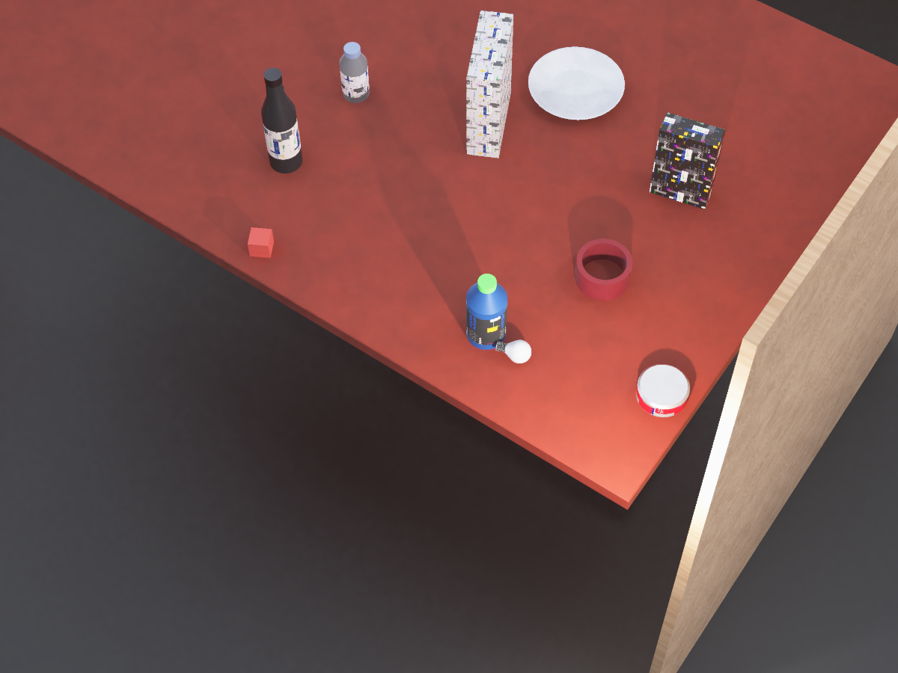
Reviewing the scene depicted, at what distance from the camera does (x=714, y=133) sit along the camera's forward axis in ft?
8.581

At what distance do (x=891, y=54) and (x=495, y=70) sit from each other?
5.743ft

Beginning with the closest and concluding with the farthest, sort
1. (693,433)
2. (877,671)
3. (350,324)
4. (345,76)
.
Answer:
1. (350,324)
2. (345,76)
3. (877,671)
4. (693,433)

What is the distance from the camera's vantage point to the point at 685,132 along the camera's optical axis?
261.7 cm

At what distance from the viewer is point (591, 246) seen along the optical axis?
264.9 cm

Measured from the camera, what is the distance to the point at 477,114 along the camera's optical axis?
2.719m

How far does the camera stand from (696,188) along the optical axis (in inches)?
106.60

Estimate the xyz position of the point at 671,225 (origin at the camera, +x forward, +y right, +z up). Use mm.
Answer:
(2729, 391, 195)

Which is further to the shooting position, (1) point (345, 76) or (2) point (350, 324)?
(1) point (345, 76)

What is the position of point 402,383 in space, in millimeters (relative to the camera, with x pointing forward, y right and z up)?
(3502, -105, -107)

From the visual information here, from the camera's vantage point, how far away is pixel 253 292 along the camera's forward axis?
11.938 feet

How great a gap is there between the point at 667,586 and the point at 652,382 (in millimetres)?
852

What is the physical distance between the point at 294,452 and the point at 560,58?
1071mm

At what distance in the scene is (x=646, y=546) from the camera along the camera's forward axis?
129.23 inches

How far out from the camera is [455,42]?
9.725 feet

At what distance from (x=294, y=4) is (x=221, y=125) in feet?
1.063

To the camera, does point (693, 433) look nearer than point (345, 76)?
No
